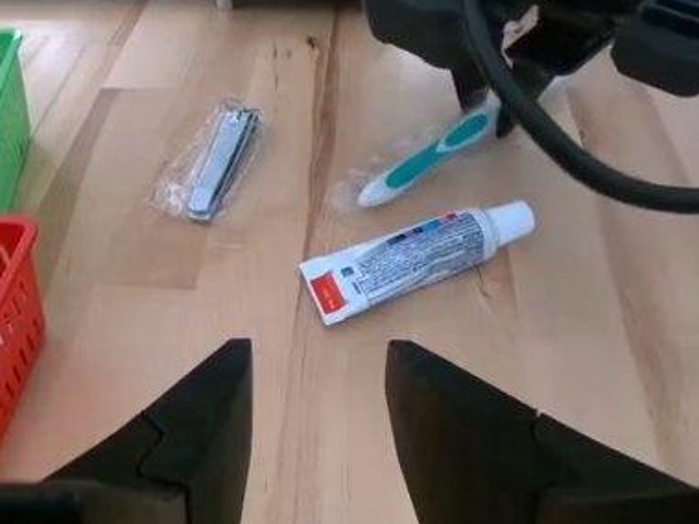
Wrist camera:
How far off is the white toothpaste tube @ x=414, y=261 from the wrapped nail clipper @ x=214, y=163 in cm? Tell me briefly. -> Approximately 11.3 cm.
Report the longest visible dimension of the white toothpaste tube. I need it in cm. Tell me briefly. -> Maybe 10.7 cm.
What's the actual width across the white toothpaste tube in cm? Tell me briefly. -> It measures about 2.7 cm.
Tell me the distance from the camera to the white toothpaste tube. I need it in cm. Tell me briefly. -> It's roughly 25.7 cm from the lens.
